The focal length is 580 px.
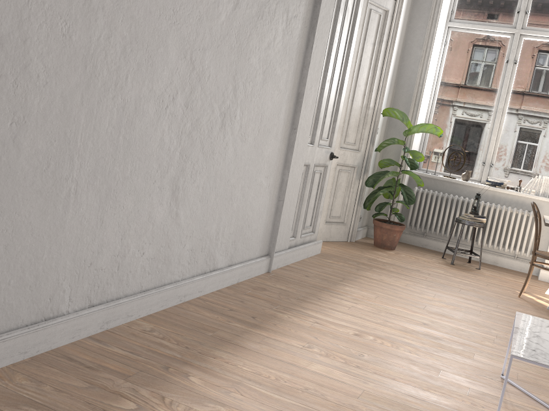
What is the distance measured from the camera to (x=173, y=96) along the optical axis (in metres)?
3.07

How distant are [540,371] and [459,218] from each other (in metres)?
3.26

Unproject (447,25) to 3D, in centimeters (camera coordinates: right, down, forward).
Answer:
(222, -232, 732)

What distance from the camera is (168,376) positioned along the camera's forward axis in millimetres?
2569

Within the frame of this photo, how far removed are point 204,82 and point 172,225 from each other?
2.75 ft

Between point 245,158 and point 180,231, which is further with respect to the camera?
point 245,158

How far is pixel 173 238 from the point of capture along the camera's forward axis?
338 centimetres

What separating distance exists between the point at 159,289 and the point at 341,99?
296cm

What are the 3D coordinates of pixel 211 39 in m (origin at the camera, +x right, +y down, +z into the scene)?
(-0.36, -0.94, 3.27)

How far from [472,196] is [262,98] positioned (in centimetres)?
408

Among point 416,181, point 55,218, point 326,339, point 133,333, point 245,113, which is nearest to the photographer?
point 55,218

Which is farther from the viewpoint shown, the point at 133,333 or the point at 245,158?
the point at 245,158

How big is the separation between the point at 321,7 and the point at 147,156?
2.29 meters

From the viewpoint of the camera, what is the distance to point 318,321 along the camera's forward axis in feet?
12.1

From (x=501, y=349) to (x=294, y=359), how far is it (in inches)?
63.5

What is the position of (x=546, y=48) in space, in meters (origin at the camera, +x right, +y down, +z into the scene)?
(3.31, -1.92, 6.90)

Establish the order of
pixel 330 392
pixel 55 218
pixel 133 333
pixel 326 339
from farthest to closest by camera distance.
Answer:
pixel 326 339 → pixel 133 333 → pixel 330 392 → pixel 55 218

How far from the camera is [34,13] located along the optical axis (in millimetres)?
2183

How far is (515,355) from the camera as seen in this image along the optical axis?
8.03ft

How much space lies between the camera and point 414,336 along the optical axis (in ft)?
12.2

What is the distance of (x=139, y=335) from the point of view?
2965mm

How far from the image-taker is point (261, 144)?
4136mm
